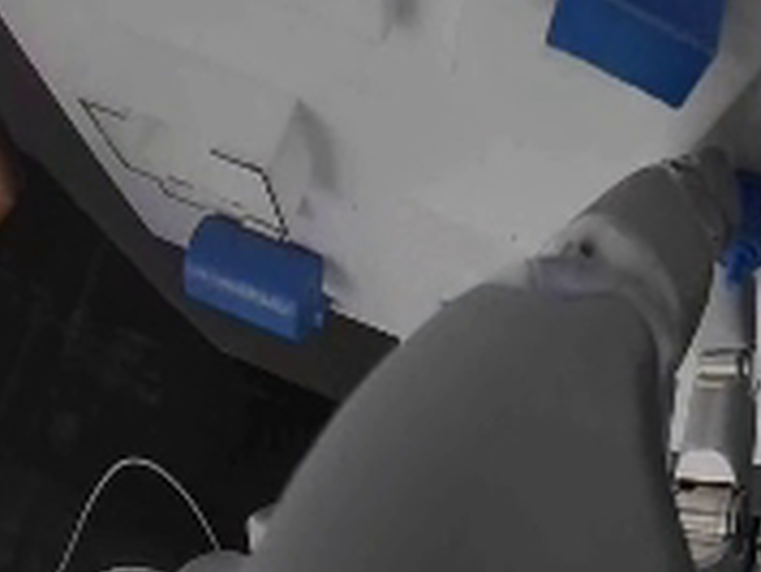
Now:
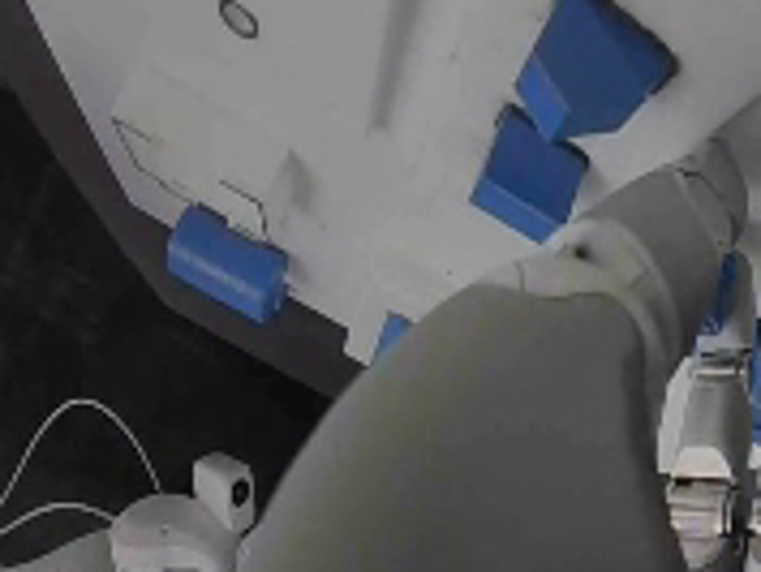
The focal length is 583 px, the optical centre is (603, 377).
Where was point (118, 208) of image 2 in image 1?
[137, 238]
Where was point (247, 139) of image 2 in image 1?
[240, 94]
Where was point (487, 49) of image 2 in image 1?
out of view
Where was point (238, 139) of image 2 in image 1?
[229, 95]
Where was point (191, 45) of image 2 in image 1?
out of view
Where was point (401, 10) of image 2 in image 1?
out of view
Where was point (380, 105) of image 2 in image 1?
out of view
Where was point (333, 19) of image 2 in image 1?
out of view
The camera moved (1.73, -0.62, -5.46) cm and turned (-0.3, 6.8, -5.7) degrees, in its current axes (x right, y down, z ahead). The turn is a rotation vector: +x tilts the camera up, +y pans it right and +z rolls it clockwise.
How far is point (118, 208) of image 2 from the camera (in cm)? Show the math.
Same point in image 1: (137, 238)
Lens distortion: too large to triangulate
Estimated depth ≈ 34.2 cm
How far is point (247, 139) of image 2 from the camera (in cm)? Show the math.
Same point in image 1: (240, 94)
Lens distortion: too large to triangulate
Estimated depth ≈ 17.6 cm
